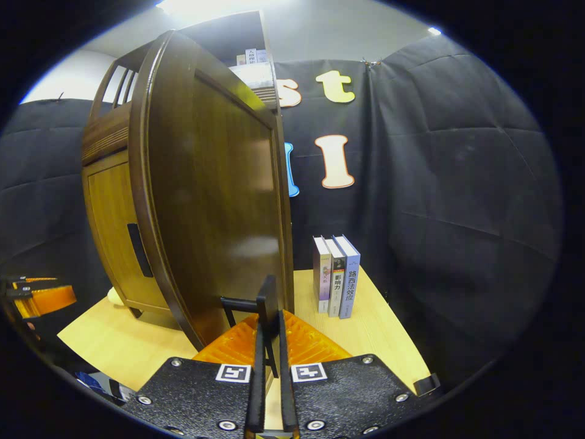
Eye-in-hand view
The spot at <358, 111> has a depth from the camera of 0.880 meters.
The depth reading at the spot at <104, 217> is 0.334 meters.
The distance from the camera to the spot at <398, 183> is 0.778 meters.
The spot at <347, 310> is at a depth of 0.448 meters.
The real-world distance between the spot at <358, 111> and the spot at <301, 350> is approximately 1.154 meters.
